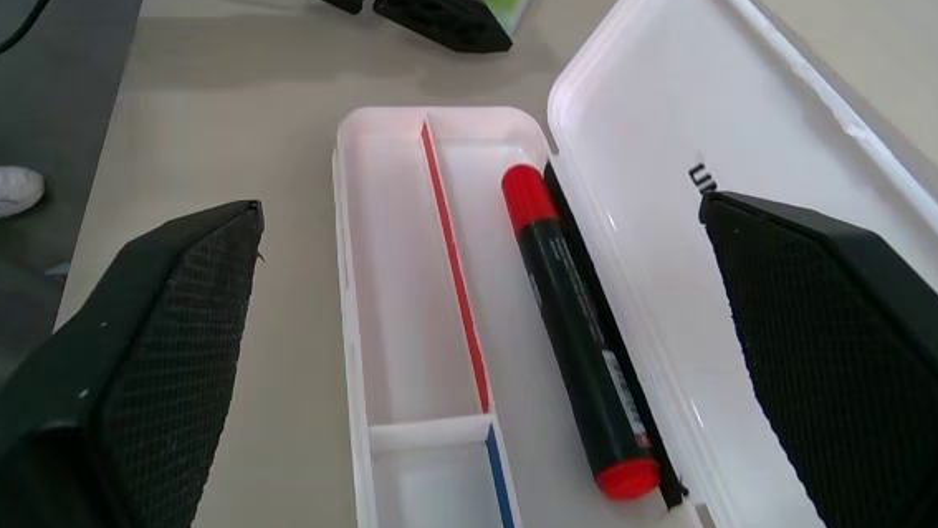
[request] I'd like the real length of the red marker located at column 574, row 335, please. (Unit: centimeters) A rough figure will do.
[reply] Around 12 cm, longest side.
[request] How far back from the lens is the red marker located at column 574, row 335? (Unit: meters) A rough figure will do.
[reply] It's 0.21 m away.
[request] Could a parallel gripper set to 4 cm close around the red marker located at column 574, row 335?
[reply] Yes
